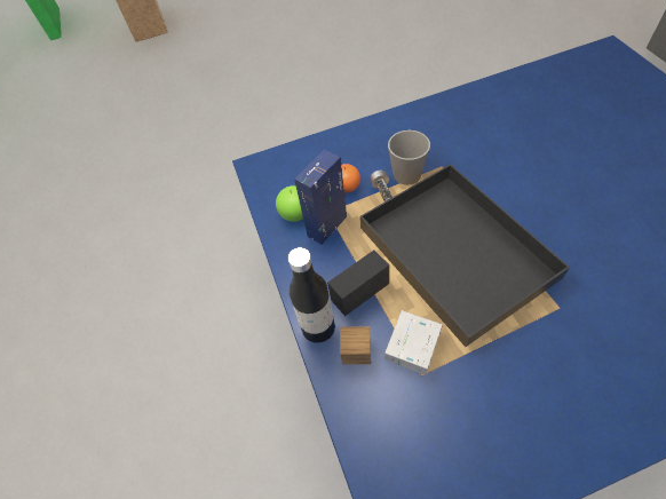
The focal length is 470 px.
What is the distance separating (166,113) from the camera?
2204 millimetres

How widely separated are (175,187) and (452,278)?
142.1 centimetres

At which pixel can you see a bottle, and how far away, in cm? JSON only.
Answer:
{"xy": [310, 298], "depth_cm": 69.0}

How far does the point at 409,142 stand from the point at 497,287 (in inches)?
13.86

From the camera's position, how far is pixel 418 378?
76.4 cm

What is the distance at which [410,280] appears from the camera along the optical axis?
2.786 feet

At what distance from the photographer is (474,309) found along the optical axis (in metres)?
0.817

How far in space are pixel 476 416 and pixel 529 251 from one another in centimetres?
32.9

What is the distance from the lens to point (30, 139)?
219.1 centimetres

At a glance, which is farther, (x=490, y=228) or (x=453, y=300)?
(x=490, y=228)

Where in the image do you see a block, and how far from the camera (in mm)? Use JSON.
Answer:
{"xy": [355, 346], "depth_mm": 753}

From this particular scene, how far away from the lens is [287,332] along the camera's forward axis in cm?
152.3

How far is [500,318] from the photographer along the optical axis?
0.782 meters

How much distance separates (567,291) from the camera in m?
0.826

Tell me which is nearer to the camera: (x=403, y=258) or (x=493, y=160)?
(x=403, y=258)

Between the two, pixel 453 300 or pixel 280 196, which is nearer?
pixel 453 300

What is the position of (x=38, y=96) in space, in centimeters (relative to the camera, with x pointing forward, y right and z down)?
(237.3, -150.5, -78.0)

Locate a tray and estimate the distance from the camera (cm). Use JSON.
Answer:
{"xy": [461, 252], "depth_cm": 88.4}

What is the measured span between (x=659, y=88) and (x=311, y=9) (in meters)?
1.997

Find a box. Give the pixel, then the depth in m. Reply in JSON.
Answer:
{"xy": [359, 283], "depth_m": 0.792}

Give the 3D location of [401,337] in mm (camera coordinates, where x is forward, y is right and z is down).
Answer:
(771, 113, 145)
